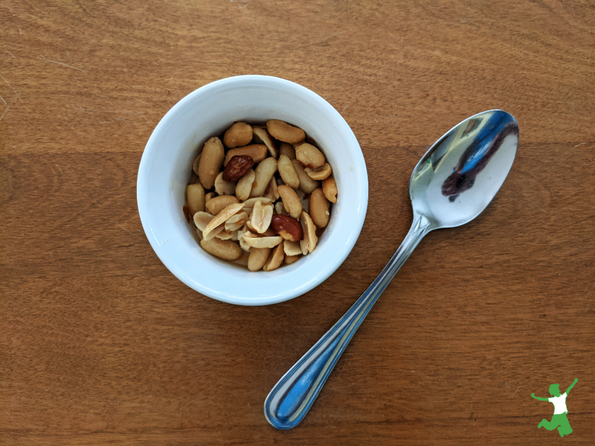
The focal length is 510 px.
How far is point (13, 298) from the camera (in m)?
0.230
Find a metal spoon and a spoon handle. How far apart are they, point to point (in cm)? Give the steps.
Metal spoon: at (433, 207), depth ≈ 22.7 cm
Spoon handle: at (332, 344), depth ≈ 22.2 cm
Offset across the image ≈ 7.5 cm
Depth offset = 22.7 - 22.2 = 0.5 cm
Straight-line distance = √(offset across the image² + depth offset²) = √(7.5² + 0.5²) = 7.5 cm
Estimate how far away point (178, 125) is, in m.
0.187
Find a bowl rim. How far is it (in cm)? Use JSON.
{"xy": [243, 83], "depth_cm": 18.5}
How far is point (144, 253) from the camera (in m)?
0.227
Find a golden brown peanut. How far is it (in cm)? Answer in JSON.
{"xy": [210, 162], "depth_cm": 20.4}
